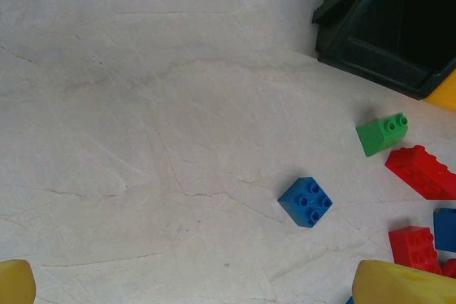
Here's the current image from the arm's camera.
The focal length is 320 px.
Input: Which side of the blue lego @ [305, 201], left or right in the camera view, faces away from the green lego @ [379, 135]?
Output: left
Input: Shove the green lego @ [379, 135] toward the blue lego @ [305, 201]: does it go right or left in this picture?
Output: left
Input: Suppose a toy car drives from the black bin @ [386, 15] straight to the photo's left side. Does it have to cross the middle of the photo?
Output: yes
